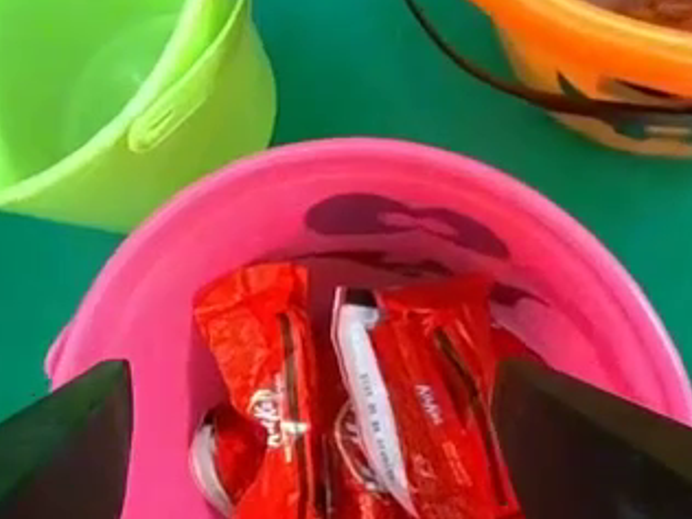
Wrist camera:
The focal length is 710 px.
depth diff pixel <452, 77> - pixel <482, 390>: 7.7 cm
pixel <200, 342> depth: 21.9 cm
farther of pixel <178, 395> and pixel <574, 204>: pixel <574, 204>
